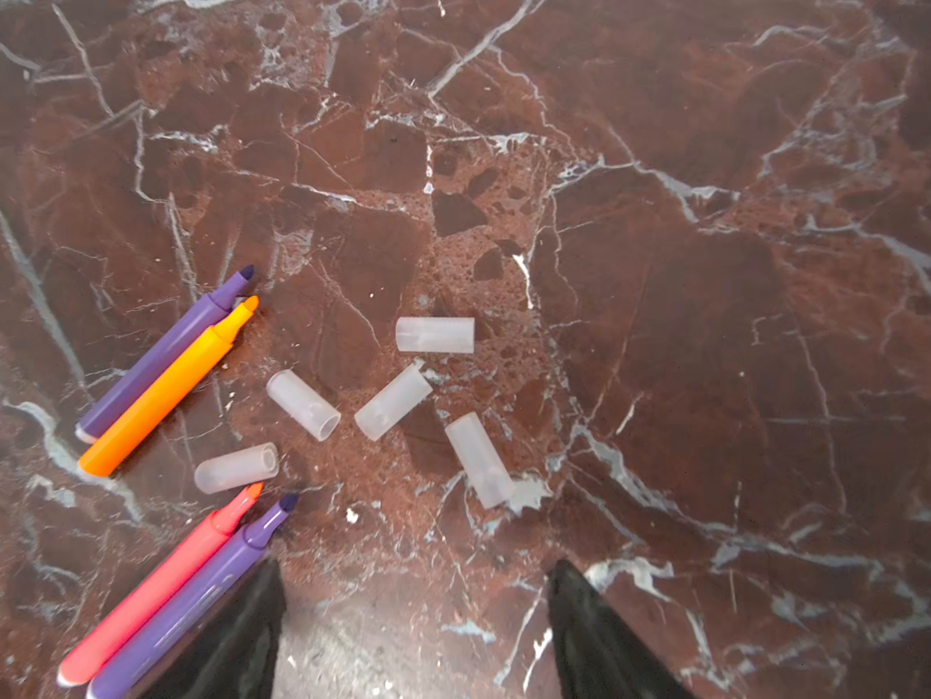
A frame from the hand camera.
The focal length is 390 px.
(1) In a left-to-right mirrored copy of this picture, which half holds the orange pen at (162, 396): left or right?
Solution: right
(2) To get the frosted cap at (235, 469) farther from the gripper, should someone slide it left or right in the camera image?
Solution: left
